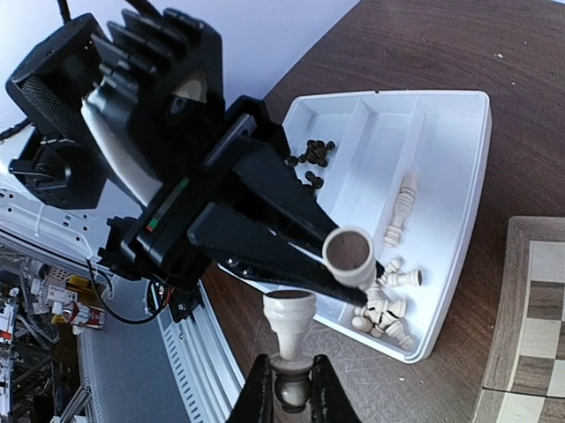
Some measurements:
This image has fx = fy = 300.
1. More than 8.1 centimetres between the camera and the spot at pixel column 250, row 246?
Yes.
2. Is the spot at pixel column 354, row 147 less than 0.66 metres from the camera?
Yes.
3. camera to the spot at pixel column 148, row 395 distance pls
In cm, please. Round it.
41
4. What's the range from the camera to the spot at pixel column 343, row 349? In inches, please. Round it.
11
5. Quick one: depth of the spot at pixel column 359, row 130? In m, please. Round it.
0.37
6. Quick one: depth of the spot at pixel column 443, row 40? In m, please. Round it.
0.35
